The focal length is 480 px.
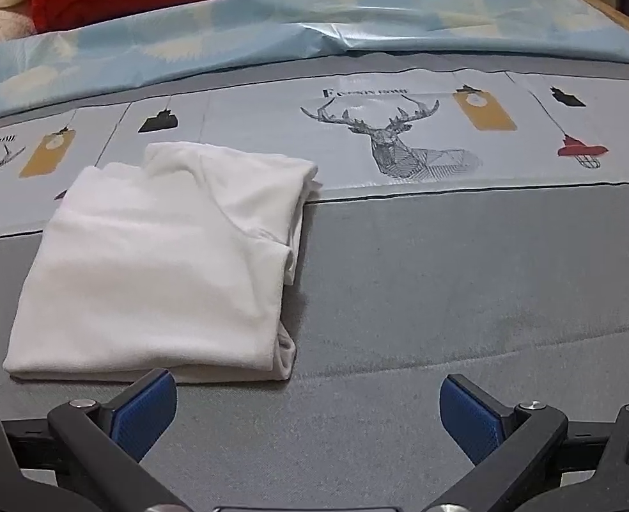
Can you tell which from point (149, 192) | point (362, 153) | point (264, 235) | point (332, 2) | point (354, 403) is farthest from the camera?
point (332, 2)

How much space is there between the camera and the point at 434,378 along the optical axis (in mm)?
314

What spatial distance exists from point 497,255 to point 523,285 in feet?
0.132

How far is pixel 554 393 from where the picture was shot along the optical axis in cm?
29.5

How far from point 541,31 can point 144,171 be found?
2.721ft

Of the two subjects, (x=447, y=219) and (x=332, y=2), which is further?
(x=332, y=2)

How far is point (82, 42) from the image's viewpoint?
0.824 m

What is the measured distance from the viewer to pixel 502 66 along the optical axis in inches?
28.62

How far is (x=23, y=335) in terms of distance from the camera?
0.330 meters

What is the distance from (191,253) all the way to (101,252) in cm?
7.9

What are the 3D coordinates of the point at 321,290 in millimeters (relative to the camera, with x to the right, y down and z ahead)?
(5, 28, 381)

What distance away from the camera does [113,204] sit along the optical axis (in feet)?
1.357

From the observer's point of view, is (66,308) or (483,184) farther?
(483,184)

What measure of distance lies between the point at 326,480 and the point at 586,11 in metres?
1.147

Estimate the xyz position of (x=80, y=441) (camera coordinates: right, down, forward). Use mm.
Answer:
(-42, 33, 74)

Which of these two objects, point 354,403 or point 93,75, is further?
point 93,75

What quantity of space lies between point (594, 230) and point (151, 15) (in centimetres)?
85.5

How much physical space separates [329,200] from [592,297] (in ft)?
0.866

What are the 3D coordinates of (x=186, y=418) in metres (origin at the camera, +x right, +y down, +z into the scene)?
(-0.085, 0.107, 0.298)

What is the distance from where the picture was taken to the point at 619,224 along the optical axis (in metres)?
0.424

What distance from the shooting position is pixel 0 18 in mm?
796

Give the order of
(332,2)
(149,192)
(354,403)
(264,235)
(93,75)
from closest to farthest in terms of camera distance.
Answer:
(354,403), (264,235), (149,192), (93,75), (332,2)

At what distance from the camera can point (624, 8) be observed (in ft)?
3.493
